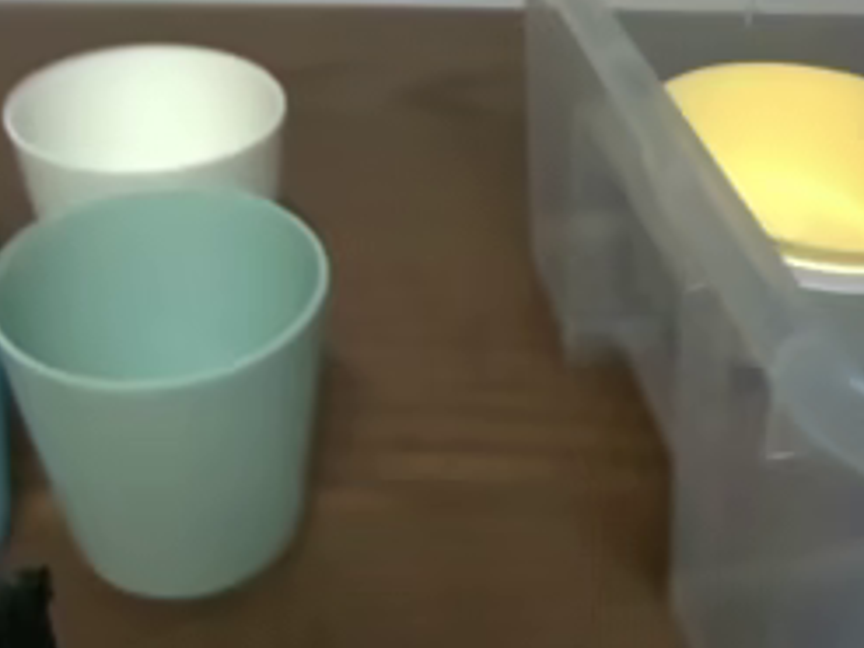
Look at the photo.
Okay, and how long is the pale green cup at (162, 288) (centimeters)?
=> around 10.1 centimetres
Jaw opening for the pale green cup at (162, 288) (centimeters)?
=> around 6.6 centimetres
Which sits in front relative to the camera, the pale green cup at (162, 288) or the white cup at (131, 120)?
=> the pale green cup
